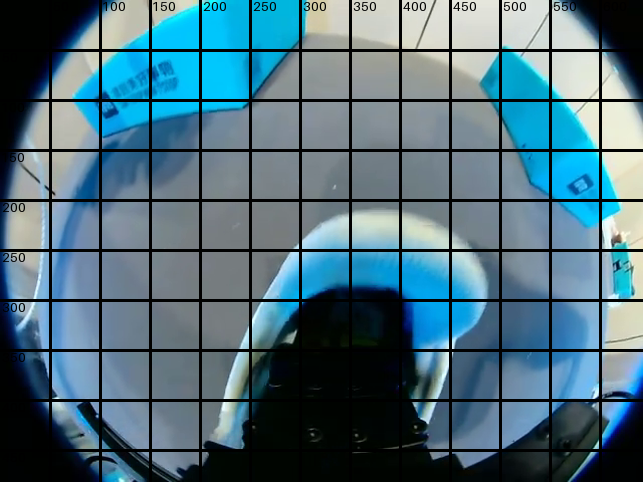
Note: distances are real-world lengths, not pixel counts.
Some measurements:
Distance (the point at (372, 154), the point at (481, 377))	238 mm.
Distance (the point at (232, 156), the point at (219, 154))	16 mm.
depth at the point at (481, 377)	136 mm.
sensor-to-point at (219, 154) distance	168 mm.
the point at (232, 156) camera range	168 mm.
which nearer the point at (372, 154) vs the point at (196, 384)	The point at (196, 384).
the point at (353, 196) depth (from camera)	167 mm.
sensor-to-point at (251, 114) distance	185 mm.
